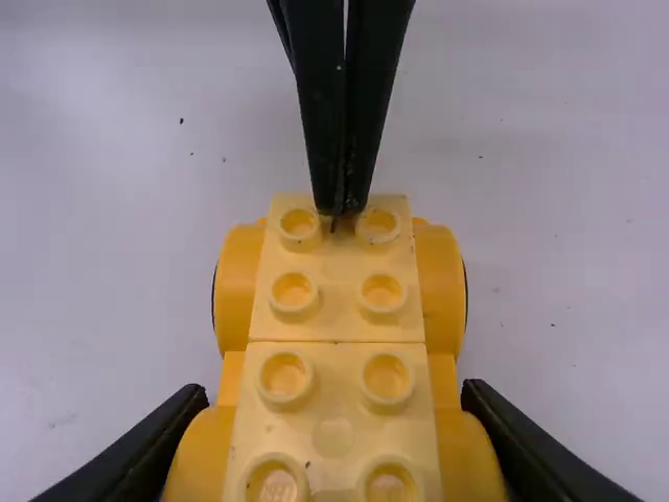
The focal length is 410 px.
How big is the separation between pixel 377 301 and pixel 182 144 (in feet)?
0.416

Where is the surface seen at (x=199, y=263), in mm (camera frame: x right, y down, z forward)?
(-44, 2, 132)

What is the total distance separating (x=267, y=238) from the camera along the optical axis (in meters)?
0.087

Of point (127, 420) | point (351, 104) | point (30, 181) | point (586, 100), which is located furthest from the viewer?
point (586, 100)

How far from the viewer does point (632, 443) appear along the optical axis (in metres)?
0.097

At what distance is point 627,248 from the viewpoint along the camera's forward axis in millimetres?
131

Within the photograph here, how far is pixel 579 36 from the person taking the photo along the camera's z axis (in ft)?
0.698

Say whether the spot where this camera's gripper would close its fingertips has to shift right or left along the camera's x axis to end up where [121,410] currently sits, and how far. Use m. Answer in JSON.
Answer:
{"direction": "left", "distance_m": 0.056}

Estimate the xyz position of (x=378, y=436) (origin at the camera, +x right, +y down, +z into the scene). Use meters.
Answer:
(0.007, 0.028, 0.064)

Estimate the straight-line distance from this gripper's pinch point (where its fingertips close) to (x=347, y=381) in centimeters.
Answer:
2.9

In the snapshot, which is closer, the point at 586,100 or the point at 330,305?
the point at 330,305

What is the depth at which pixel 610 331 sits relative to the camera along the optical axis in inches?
4.50

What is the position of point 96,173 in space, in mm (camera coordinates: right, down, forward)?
(-94, -32, 159)

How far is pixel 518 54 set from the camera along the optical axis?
0.203 metres

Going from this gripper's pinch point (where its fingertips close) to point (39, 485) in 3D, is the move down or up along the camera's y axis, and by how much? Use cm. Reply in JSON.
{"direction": "down", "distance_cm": 1.9}

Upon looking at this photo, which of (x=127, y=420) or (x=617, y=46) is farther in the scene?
(x=617, y=46)

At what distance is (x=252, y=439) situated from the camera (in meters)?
0.065

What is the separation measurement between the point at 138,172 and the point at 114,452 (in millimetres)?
122

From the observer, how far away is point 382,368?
7.1 centimetres

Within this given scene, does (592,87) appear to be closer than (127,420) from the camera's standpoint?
No

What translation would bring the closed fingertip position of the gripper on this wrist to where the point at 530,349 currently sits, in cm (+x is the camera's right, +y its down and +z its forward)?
(5.3, -0.9, 1.7)

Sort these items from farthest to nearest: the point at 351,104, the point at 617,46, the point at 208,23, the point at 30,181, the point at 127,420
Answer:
the point at 208,23 → the point at 617,46 → the point at 30,181 → the point at 127,420 → the point at 351,104

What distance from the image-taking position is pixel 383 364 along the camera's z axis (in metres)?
0.071

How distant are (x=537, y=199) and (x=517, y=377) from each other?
68mm

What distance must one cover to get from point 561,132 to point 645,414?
0.113 m

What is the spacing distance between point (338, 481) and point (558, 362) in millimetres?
77
